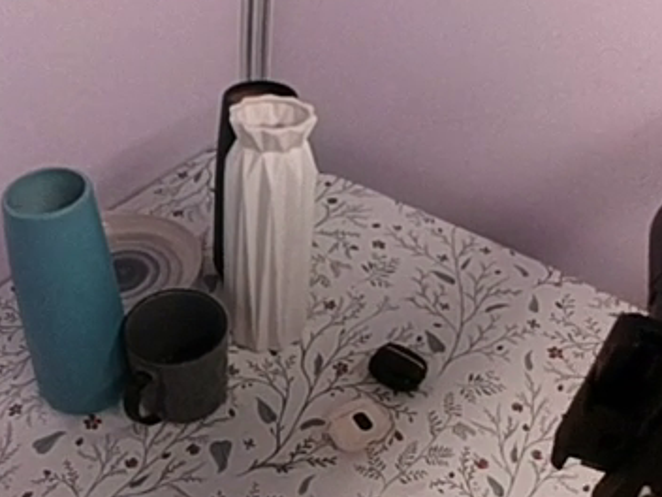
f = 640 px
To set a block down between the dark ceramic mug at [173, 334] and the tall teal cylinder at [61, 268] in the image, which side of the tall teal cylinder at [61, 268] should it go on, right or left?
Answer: Right
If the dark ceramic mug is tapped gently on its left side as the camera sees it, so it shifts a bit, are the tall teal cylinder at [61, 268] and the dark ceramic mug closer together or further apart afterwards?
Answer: Further apart
